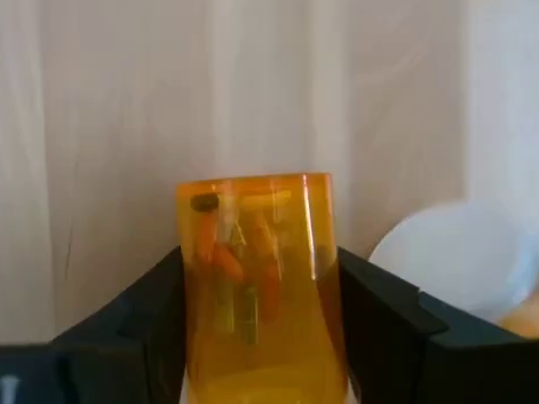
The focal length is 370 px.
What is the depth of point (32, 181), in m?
0.09
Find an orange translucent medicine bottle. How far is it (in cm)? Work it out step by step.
Position in the image: (255, 284)
Edge pixels: (186, 299), (338, 289)
Size in the image = √((338 − 186)² + (299 − 289)²) = 152 px
True size ≈ 3.5 cm
Depth = focal length × true size ÷ size in the image = 370 × 3.5 ÷ 152 = 8.5 cm
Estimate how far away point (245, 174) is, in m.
0.10
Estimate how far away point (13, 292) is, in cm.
9.4
